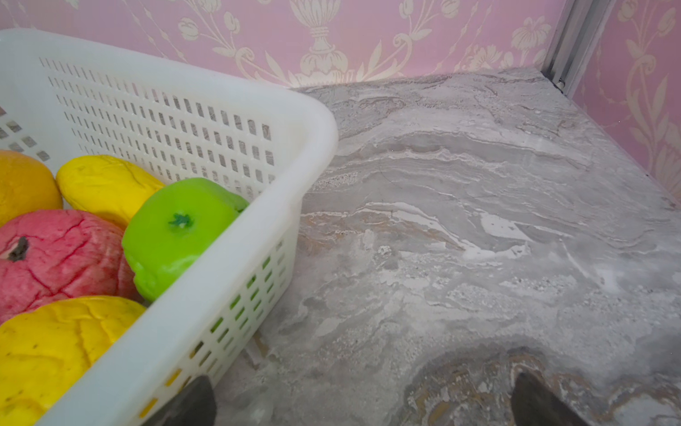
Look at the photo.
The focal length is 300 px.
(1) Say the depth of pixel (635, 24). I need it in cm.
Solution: ~30.7 centimetres
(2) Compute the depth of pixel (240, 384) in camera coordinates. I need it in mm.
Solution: ~169 millimetres
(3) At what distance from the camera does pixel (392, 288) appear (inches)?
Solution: ~7.7 inches
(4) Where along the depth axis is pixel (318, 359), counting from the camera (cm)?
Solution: ~17.3 centimetres
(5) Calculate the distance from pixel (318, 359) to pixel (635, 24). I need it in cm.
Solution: ~44.5 centimetres
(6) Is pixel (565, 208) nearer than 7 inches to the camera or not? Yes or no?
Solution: No
